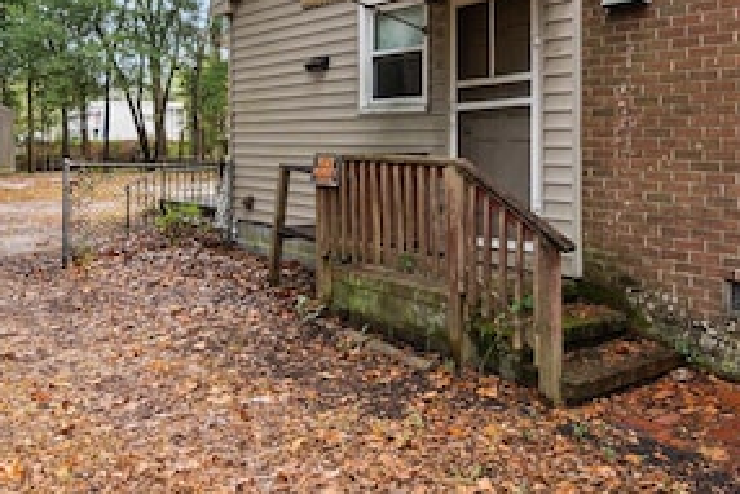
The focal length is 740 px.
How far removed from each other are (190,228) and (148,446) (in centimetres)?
683

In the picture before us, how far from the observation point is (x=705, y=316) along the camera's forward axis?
181 inches

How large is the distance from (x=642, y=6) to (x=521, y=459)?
2961 mm

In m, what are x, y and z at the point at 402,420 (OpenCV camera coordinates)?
(0.19, 0.91, 4.23)

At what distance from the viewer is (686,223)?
4.60 meters

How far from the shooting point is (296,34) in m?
8.25

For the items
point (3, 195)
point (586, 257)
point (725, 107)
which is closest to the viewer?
point (725, 107)

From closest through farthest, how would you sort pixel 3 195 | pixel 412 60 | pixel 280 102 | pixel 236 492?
1. pixel 236 492
2. pixel 412 60
3. pixel 280 102
4. pixel 3 195

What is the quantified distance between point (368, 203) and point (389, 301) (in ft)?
2.36

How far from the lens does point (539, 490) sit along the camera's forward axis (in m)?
3.42

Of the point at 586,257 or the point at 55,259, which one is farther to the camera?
the point at 55,259

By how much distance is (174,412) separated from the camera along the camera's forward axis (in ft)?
14.8

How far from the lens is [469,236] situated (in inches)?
178

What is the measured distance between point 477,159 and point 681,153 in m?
1.97

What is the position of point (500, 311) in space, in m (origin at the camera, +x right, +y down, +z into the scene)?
(0.79, 0.36, 4.50)

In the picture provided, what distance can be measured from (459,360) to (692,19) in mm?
2583

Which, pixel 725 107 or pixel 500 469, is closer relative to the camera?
pixel 500 469

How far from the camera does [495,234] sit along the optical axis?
5.21m

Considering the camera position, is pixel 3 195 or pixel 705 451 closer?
pixel 705 451

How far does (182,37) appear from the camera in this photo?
1036 inches

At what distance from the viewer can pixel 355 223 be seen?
5.64 m

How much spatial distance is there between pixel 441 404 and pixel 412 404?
0.16 m

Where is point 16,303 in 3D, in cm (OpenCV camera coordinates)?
(-323, 47, 713)
